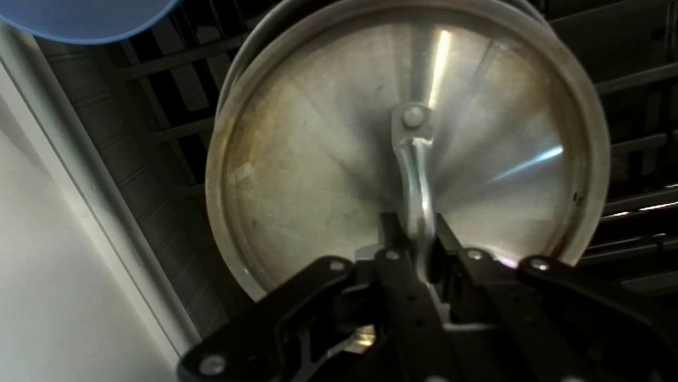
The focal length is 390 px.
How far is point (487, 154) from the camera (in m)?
0.177
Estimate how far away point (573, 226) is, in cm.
18.9
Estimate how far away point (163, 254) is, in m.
0.469
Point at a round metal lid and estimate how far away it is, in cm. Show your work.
Pixel: (460, 56)
Endpoints: (207, 159), (603, 115)
Size in the image = √((603 − 207)² + (159 − 115)²) = 398 px
True size ≈ 17.8 cm
Distance = focal length × true size ÷ size in the image = 390 × 17.8 ÷ 398 = 17.4 cm
